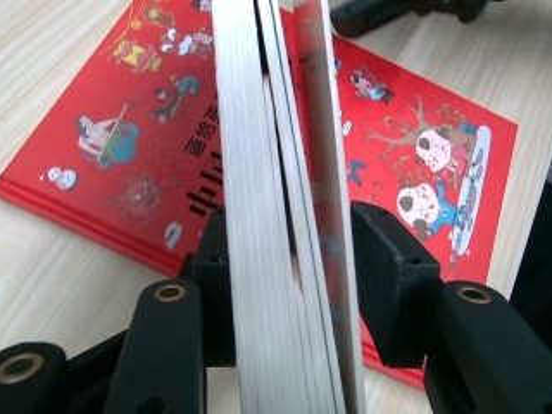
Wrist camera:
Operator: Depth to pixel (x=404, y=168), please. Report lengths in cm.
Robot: about 21.6 cm
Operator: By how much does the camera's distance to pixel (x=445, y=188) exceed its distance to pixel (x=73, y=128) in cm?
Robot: about 3.3 cm
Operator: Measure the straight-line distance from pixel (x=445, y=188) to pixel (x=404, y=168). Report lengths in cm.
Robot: about 2.7 cm
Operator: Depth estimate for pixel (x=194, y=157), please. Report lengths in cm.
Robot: about 19.3 cm
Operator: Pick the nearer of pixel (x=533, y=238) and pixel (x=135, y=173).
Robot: pixel (x=135, y=173)
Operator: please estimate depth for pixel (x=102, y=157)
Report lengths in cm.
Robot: about 18.3 cm
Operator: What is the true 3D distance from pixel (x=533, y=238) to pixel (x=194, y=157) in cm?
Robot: about 31.2 cm
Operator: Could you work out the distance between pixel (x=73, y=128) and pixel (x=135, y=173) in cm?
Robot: about 3.9 cm
